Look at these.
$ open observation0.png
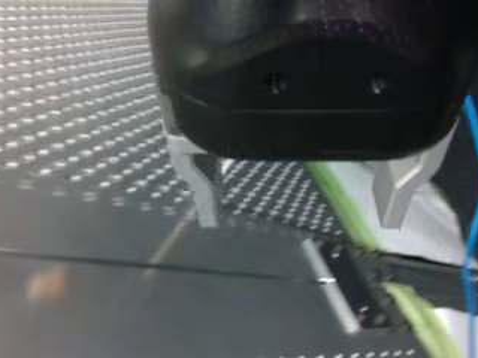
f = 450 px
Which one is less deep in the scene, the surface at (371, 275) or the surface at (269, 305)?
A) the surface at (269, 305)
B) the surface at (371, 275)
A
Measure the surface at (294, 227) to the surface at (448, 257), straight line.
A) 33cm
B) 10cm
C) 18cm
A
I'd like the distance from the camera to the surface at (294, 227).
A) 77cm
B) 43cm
B
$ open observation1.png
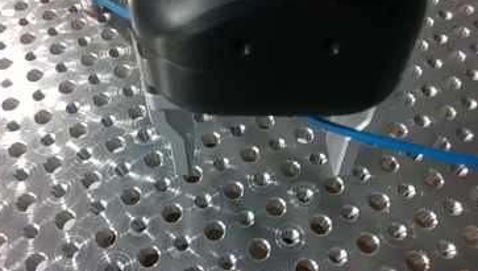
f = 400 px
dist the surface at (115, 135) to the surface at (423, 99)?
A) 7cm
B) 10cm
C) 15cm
C
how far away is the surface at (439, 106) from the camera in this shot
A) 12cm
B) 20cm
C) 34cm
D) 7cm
B
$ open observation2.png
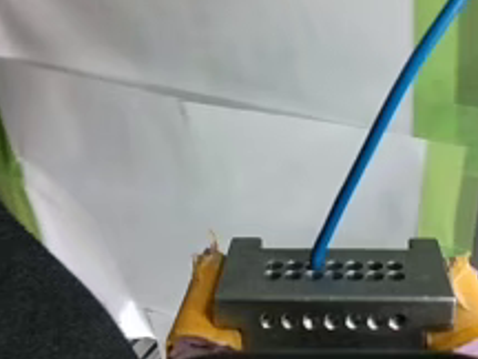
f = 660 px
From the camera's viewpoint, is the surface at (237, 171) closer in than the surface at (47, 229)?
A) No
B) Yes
B
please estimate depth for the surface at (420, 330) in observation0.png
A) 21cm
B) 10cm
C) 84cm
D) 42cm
D
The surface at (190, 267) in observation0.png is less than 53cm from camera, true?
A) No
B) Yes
B
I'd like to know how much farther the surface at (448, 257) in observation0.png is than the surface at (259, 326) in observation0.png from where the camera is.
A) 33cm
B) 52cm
A
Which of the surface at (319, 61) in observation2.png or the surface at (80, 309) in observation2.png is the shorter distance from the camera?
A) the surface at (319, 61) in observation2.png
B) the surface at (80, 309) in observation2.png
A
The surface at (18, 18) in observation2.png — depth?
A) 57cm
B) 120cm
A
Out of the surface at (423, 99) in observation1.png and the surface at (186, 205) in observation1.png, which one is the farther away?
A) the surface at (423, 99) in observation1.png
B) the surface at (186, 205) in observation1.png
A
